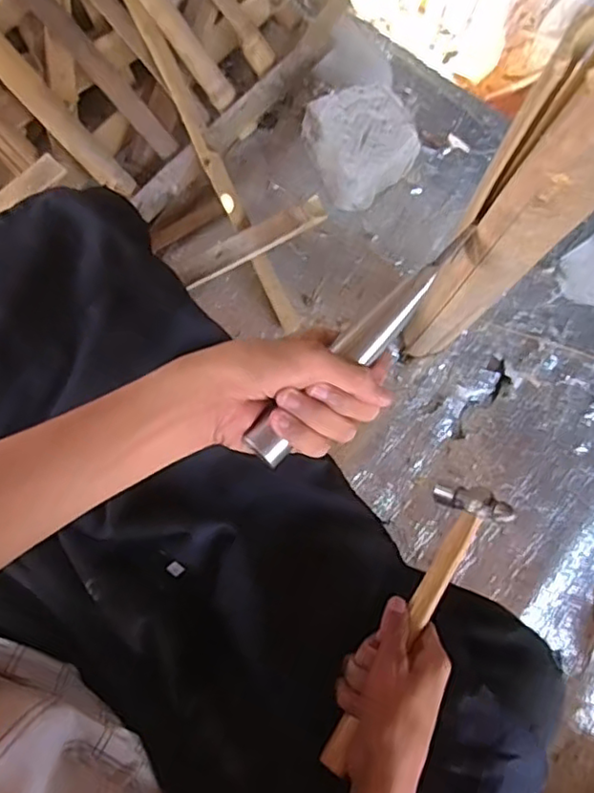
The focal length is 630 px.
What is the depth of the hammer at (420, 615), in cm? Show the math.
Edges: (495, 494), (320, 759)
Real size parallel to the image plane ≈ 27.1 cm
Size in pixels = √((495 − 320)² + (759 − 494)²) = 318 px
Distance = focal length × real size / size in pixels = 630 × 27.1 / 318 = 53.7 cm
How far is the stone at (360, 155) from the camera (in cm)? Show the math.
Edges: (322, 95), (369, 207)
Real size parallel to the image plane ≈ 15.7 cm
Size in pixels = √((369 − 322)² + (207 − 95)²) = 121 px
Distance = focal length × real size / size in pixels = 630 × 15.7 / 121 = 81.7 cm
